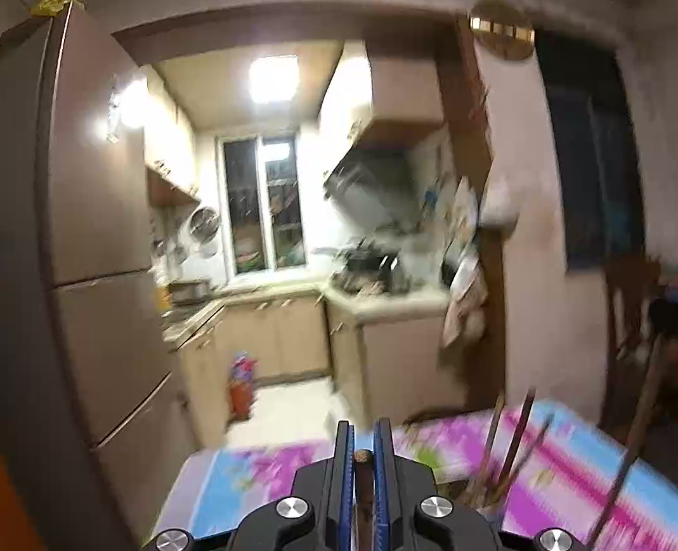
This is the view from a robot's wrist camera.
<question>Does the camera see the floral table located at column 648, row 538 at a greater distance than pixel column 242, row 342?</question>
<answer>No.</answer>
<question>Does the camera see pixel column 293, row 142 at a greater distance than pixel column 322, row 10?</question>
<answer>Yes.</answer>
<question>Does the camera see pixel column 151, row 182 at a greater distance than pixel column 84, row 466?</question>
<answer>Yes.</answer>
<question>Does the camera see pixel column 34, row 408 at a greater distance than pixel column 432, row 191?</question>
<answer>No.</answer>
